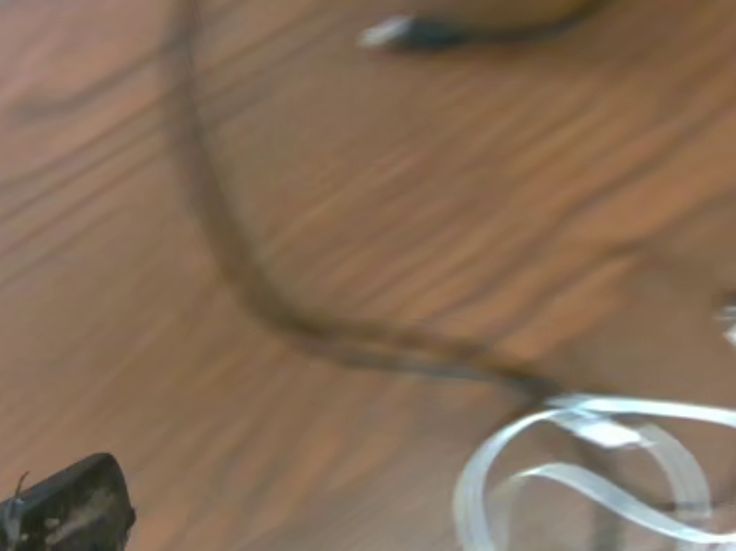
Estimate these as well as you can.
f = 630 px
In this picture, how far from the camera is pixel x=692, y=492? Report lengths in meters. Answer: 0.259 m
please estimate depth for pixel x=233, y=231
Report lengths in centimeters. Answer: 34.0 cm
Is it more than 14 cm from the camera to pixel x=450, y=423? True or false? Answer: true
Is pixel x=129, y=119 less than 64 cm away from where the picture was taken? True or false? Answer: true
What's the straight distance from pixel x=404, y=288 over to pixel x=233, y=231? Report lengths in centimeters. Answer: 9.9 cm
